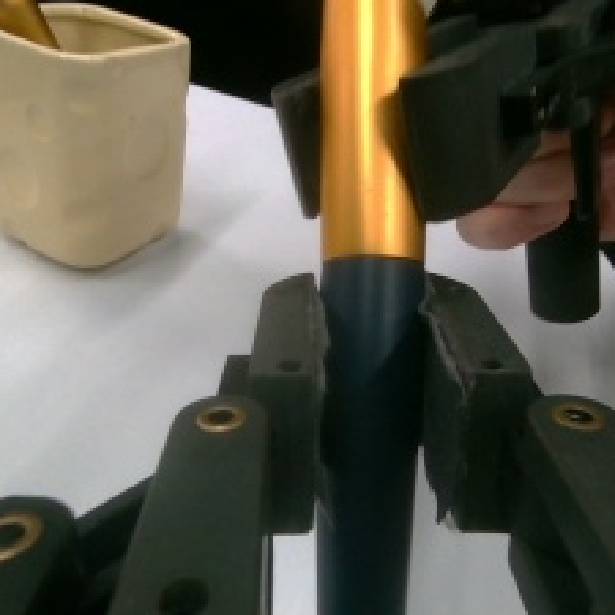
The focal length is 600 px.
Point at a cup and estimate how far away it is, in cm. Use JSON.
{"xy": [77, 105], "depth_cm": 24.7}
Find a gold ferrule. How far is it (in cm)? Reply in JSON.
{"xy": [375, 15], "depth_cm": 8.9}
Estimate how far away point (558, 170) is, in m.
0.178
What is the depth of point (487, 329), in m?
0.081
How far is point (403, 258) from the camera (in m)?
0.084
